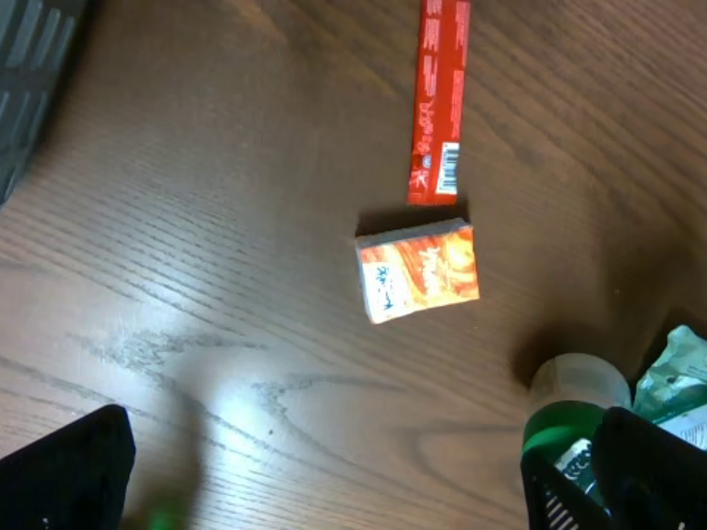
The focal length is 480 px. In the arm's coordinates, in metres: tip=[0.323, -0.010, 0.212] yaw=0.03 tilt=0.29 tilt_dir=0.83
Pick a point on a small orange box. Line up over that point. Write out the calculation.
Small orange box: at (416, 259)
Spot straight below the gripper: (287, 232)
Offset right in the picture: about 0.076 m
Offset up in the picture: about -0.013 m
Picture right, in the arm's axes = (cos(yaw), sin(yaw)) = (cos(0.03), sin(0.03)) = (1.000, 0.030)
Picture up, in the arm's axes = (-sin(yaw), cos(yaw)) = (-0.030, 1.000)
Move = offset right * picture right + offset up * picture up = 0.076 * (1.000, 0.030) + (-0.013) * (-0.030, 1.000) = (0.076, -0.011) m
Target = tip + move = (0.323, -0.010) + (0.076, -0.011) = (0.399, -0.021) m
Distance to move = sqrt(0.076^2 + (-0.011)^2) = 0.077 m
Already lined up (within 0.02 m)? 0.077 >= 0.02, so no
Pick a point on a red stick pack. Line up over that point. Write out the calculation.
Red stick pack: at (429, 147)
Spot straight below the gripper: (287, 232)
Offset right in the picture: about 0.088 m
Offset up in the picture: about 0.053 m
Picture right, in the arm's axes = (cos(yaw), sin(yaw)) = (cos(0.03), sin(0.03)) = (1.000, 0.030)
Picture up, in the arm's axes = (-sin(yaw), cos(yaw)) = (-0.030, 1.000)
Move = offset right * picture right + offset up * picture up = 0.088 * (1.000, 0.030) + 0.053 * (-0.030, 1.000) = (0.086, 0.056) m
Target = tip + move = (0.323, -0.010) + (0.086, 0.056) = (0.409, 0.046) m
Distance to move = sqrt(0.086^2 + 0.056^2) = 0.103 m
Already lined up (within 0.02 m)? 0.103 >= 0.02, so no
